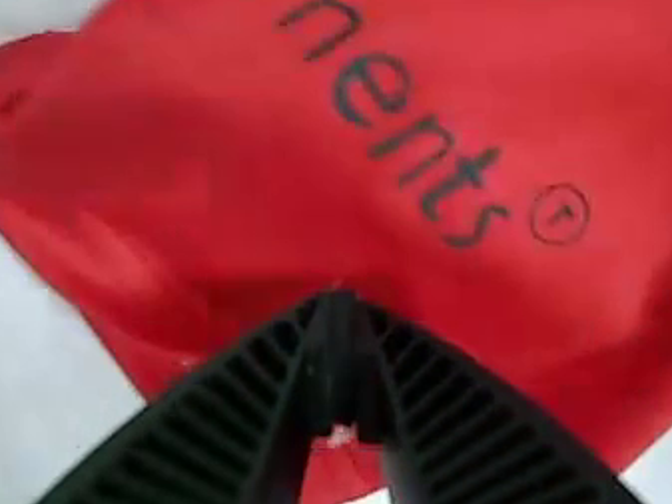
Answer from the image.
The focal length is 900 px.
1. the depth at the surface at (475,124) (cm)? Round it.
About 17 cm
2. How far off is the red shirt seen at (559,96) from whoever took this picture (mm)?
About 163 mm
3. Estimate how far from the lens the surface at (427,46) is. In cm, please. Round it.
About 16 cm
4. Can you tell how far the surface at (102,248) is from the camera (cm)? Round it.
About 18 cm
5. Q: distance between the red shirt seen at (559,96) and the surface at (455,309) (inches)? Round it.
About 2 in
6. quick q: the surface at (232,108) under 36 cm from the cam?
Yep
